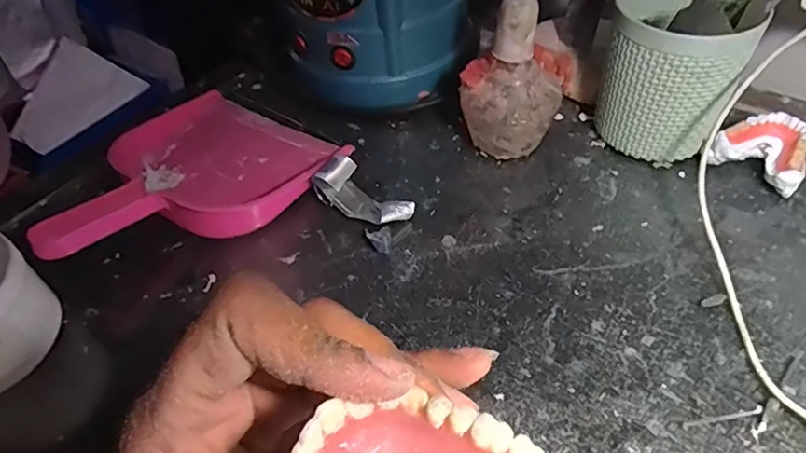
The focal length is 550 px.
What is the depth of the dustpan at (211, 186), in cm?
41.5
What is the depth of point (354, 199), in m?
0.387
